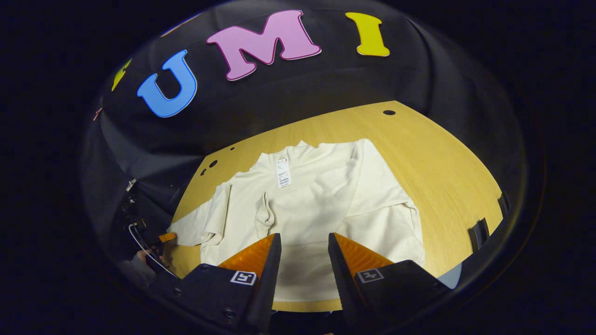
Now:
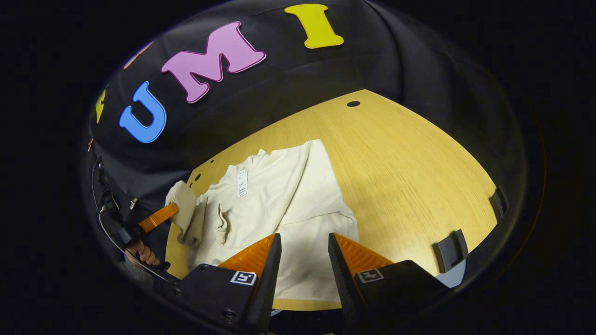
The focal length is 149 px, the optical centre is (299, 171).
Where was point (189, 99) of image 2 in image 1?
[229, 76]
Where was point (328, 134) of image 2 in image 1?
[373, 136]
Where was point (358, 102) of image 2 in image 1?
[393, 111]
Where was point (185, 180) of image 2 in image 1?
[196, 166]
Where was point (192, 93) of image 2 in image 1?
[235, 70]
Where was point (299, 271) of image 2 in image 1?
hidden
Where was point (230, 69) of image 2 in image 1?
[283, 54]
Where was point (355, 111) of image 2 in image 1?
[391, 119]
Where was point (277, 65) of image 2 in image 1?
[328, 62]
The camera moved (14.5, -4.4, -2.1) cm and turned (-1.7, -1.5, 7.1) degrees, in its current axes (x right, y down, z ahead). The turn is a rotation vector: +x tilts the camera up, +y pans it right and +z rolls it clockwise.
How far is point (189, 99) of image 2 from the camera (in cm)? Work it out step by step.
In image 1: (229, 76)
Lens distortion: too large to triangulate
Depth ≈ 41.0 cm
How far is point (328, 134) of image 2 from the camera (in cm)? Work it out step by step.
In image 1: (373, 136)
Lens distortion: too large to triangulate
Depth ≈ 44.6 cm
